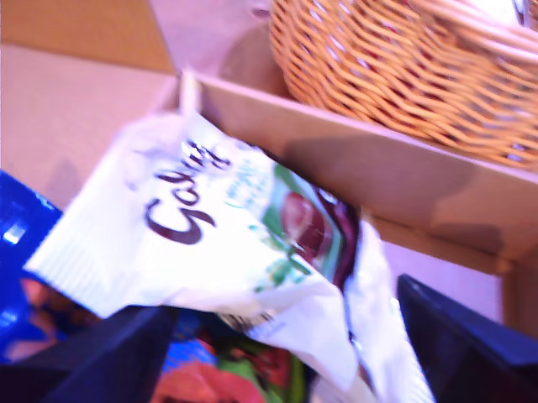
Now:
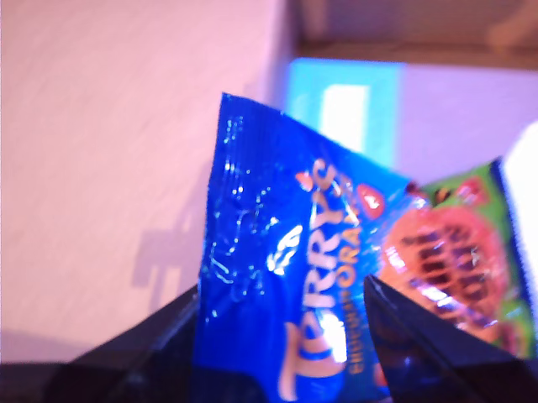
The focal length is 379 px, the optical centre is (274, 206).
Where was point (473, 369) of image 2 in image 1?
on the gripper
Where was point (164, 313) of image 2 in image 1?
on the gripper
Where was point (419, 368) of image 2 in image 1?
on the gripper
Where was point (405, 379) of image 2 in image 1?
on the gripper
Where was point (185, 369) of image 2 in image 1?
on the gripper
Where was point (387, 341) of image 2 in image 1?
on the gripper
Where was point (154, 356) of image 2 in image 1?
on the gripper
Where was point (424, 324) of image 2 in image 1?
on the gripper
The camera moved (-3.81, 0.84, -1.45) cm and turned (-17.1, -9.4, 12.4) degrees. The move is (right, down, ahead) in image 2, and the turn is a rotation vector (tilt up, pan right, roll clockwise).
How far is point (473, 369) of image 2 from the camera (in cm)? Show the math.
In image 1: it moves with the camera, so can't triangulate
Depth by eye: about 7.1 cm
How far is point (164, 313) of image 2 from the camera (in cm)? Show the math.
In image 1: it moves with the camera, so can't triangulate
Depth by eye: about 10.4 cm
